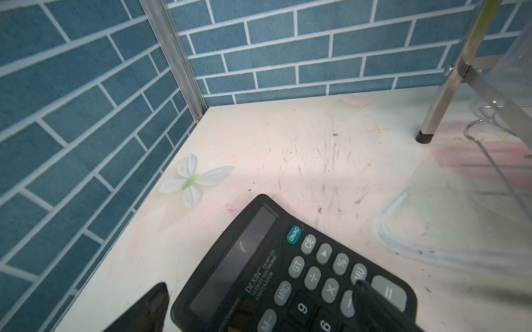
which way to nudge the arm for the calculator, left or right Right
Tell me the distance from the viewpoint to the calculator. Round it. 6 inches
